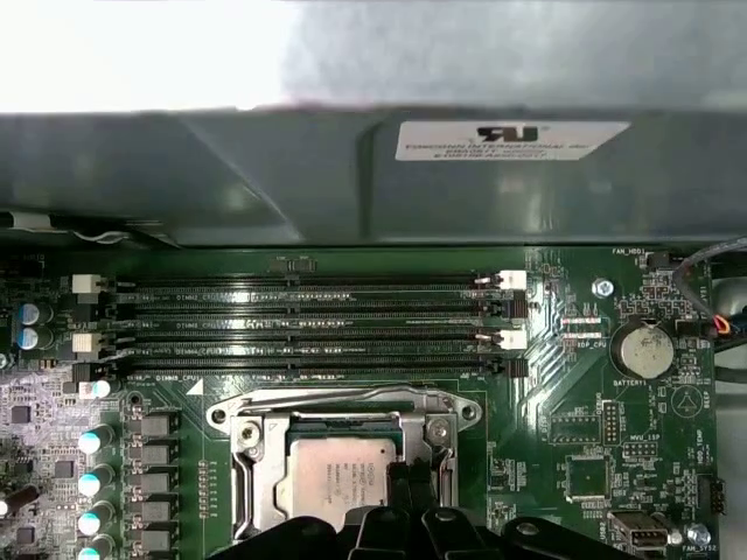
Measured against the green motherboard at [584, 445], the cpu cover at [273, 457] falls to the left in the image.
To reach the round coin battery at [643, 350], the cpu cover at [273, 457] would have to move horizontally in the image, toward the right.
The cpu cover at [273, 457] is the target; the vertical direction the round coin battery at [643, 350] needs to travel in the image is down.
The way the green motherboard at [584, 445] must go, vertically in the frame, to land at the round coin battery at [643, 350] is up.
